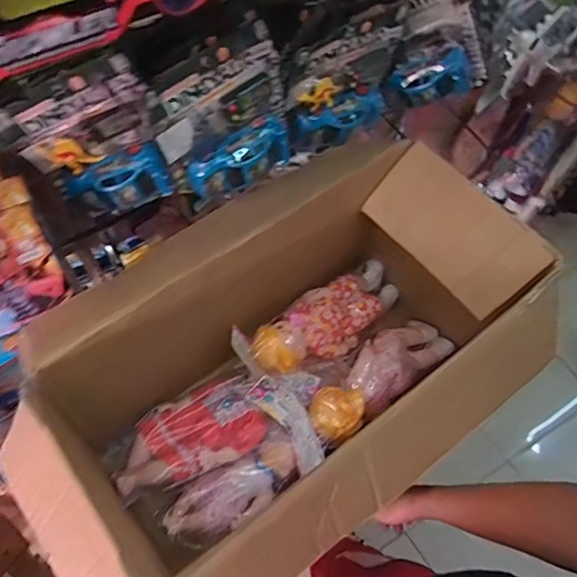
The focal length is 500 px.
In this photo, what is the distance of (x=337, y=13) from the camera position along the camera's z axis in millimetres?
788

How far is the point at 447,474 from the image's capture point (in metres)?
1.52

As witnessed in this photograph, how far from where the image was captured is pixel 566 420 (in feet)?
5.44

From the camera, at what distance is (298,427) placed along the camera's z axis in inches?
32.35

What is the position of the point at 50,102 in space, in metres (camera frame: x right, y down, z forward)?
(-0.305, -0.235, 0.626)

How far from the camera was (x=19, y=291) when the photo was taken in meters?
0.67

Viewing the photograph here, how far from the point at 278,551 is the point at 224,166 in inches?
19.71

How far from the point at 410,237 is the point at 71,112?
505mm

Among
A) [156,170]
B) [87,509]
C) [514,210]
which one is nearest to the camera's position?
[87,509]

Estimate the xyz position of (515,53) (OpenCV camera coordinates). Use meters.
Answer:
(0.363, -0.379, 0.918)

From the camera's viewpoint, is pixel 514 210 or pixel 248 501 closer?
pixel 248 501

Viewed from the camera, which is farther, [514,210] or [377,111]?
[514,210]

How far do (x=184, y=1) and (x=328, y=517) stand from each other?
56.2 centimetres

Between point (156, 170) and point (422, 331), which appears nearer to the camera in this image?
point (156, 170)

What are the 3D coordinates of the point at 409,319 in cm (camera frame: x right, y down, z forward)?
(23.2, 6.6, 103.0)

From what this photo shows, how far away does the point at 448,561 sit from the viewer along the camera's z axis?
131.0 centimetres

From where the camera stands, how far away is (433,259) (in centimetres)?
78.9

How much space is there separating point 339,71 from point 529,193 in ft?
3.73

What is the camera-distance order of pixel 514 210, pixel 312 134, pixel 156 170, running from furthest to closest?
1. pixel 514 210
2. pixel 312 134
3. pixel 156 170

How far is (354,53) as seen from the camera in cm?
78.6

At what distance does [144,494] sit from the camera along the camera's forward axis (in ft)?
2.37

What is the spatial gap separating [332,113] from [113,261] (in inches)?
39.59

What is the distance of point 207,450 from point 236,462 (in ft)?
0.20
